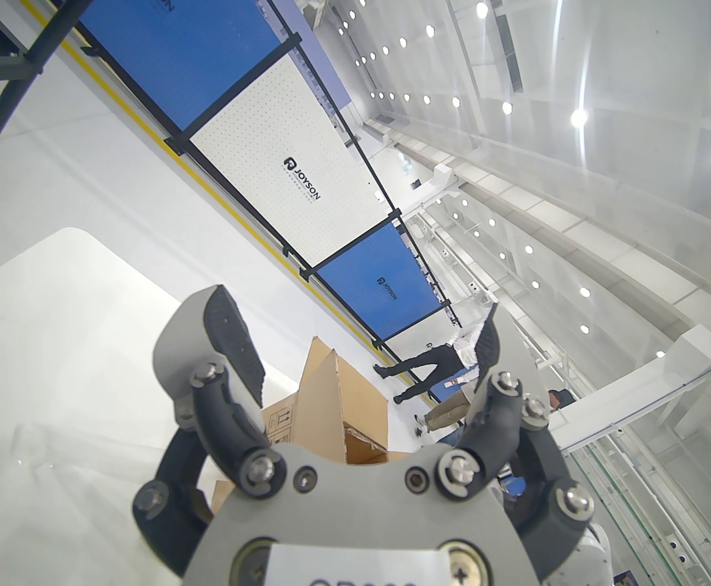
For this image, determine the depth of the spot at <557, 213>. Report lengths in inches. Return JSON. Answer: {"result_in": 195.5}
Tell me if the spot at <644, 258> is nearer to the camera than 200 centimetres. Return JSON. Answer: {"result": false}
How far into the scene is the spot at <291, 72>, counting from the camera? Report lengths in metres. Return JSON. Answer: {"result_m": 1.855}
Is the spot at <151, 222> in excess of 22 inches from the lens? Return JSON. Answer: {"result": true}
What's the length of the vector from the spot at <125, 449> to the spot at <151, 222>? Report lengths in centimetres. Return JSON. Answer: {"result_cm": 150.5}
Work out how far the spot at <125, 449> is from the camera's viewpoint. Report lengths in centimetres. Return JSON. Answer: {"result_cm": 32.5}
